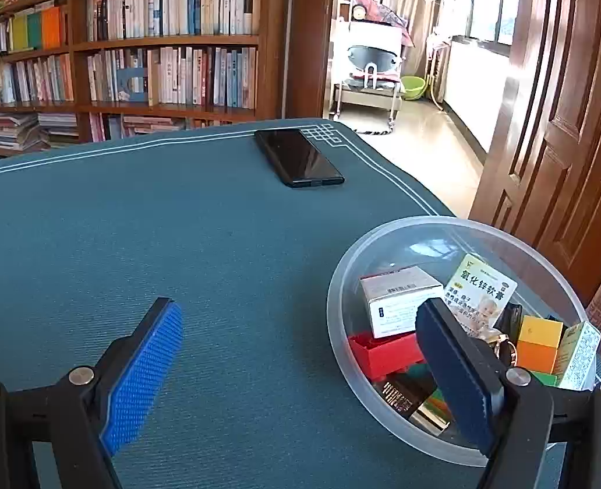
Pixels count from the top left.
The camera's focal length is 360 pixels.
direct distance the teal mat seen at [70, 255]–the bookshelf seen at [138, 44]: 40.4 in
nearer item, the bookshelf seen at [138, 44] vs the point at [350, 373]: the point at [350, 373]
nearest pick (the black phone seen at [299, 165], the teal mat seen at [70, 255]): the teal mat
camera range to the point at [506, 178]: 43.9 in
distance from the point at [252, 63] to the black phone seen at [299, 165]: 30.2 in
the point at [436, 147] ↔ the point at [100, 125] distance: 99.4 in
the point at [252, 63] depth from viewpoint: 40.4 in
